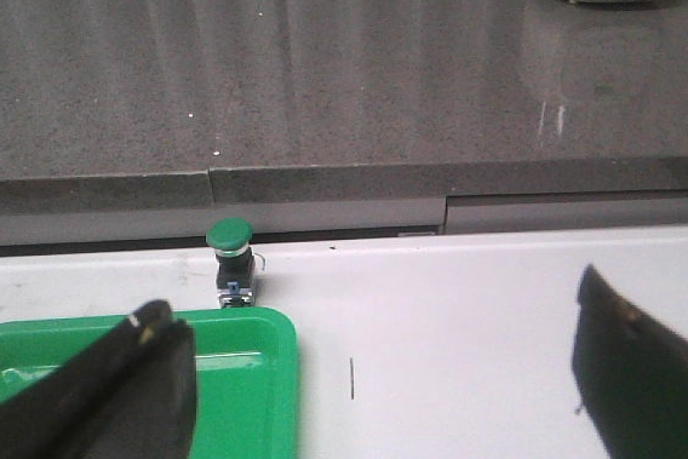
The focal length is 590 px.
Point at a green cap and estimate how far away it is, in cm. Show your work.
Position in the image: (229, 234)
Edge pixels: (206, 234), (251, 234)
Apparent size = 251 - 206 = 45 px
Physical size ≈ 3.8 cm
Distance = focal length * physical size / apparent size = 590 * 3.8 / 45 = 49.8 cm
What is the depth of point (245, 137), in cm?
60.3
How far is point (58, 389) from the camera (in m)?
0.082
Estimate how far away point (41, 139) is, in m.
0.599
